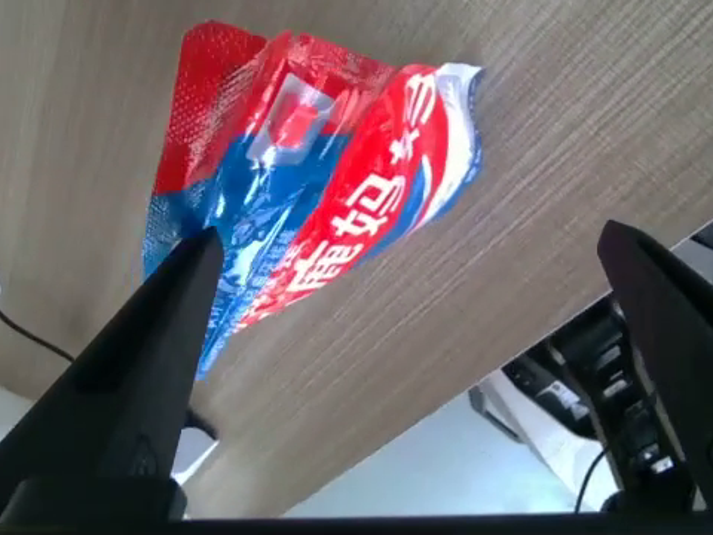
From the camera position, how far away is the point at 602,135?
0.747ft

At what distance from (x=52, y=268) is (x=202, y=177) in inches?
14.64

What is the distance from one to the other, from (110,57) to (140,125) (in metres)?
0.043

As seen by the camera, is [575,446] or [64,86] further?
[575,446]

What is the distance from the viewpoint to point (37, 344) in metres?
0.483

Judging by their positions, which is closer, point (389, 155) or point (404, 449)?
point (389, 155)

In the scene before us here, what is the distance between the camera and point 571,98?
0.226 metres

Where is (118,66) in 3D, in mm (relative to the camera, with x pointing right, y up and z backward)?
(-150, 127, -307)

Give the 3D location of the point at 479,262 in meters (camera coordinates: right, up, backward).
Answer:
(0.072, 0.003, -0.279)

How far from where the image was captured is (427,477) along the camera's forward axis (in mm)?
1411

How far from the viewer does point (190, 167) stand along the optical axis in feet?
0.458

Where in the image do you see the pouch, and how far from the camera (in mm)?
(327, 179), 154 mm

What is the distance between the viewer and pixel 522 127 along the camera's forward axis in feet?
0.786

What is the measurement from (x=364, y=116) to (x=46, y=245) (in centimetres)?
38.2

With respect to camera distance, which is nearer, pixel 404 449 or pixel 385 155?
pixel 385 155

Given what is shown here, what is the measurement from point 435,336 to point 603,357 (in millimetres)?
708

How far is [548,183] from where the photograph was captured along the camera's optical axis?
247 mm

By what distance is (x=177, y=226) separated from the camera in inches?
5.51
